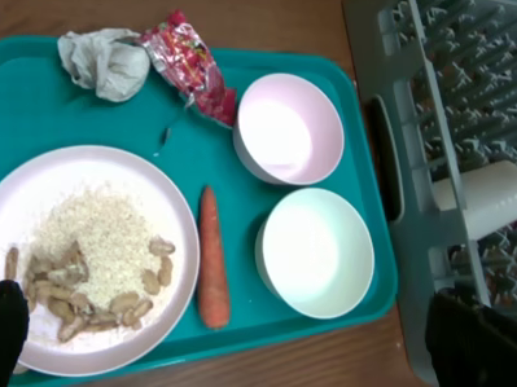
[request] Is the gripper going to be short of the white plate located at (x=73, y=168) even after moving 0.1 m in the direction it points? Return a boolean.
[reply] True
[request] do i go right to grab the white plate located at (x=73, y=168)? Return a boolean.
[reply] False
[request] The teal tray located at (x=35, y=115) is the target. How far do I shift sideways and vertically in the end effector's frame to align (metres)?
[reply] 0.178 left / 0.066 down
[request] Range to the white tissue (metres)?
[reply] 0.371
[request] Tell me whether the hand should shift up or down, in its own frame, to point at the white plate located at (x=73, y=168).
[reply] down
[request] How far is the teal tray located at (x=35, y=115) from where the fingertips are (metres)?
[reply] 0.348
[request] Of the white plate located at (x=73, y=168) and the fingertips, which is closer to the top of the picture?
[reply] The white plate located at (x=73, y=168)
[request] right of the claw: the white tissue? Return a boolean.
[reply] False
